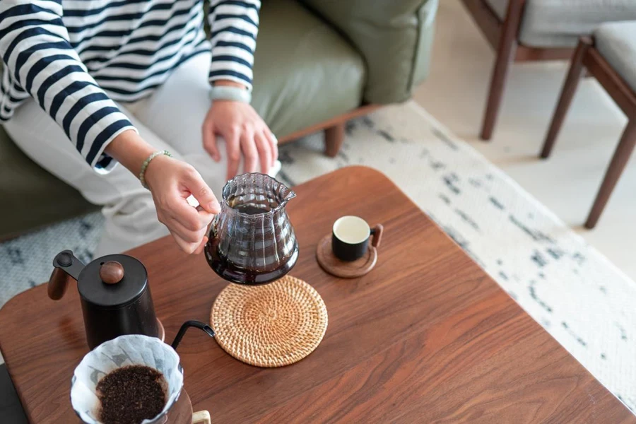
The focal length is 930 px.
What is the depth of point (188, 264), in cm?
146.3
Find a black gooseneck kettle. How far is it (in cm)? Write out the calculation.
Position in the image: (107, 295)
Edges: (54, 258), (161, 332)
Size in the image = sqrt((161 - 54)^2 + (332 - 258)^2) = 130 px
Physical size ≈ 17.3 cm
Distance from the camera = focal length * physical size / size in the image = 930 * 17.3 / 130 = 123.8 cm
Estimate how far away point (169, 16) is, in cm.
162.4
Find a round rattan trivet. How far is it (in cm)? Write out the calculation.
Position in the image: (269, 322)
Edges: (213, 325), (326, 319)
Size in the image = sqrt((326 - 213)^2 + (325 - 319)^2) = 113 px
Physical size ≈ 16.9 cm
Distance from the camera = focal length * physical size / size in the image = 930 * 16.9 / 113 = 139.1 cm
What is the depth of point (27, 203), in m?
1.771
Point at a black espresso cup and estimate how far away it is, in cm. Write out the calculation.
Position in the image: (353, 237)
Edges: (331, 246), (381, 227)
Size in the image = sqrt((381 - 331)^2 + (246 - 227)^2) = 53 px
Physical size ≈ 8.5 cm
Distance from the camera = focal length * physical size / size in the image = 930 * 8.5 / 53 = 149.2 cm
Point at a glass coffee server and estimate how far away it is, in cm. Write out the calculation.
Position in the image: (253, 231)
Edges: (247, 285), (258, 174)
Size in the image = sqrt((258 - 247)^2 + (285 - 174)^2) = 112 px
Physical size ≈ 15.9 cm
Distance from the camera = focal length * physical size / size in the image = 930 * 15.9 / 112 = 132.0 cm
